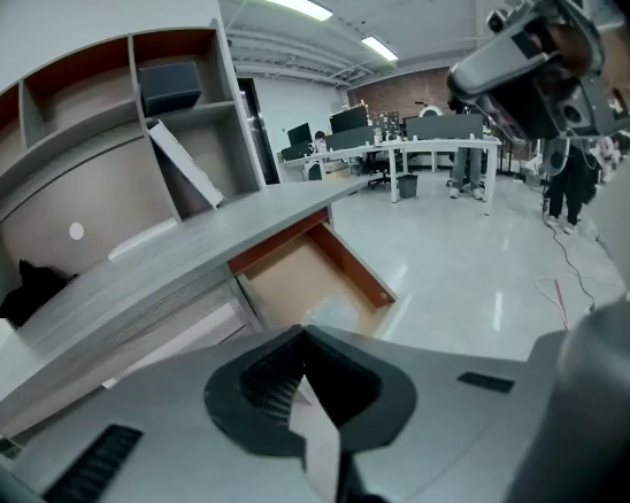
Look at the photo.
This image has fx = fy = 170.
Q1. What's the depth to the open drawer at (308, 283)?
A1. I'd say 32.3 centimetres.

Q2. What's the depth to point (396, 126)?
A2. I'd say 196.2 centimetres.

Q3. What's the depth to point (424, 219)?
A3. I'd say 175.1 centimetres.

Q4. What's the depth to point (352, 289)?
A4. I'd say 34.3 centimetres.

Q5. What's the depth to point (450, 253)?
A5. I'd say 120.8 centimetres.

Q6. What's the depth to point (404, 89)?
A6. I'd say 342.1 centimetres.

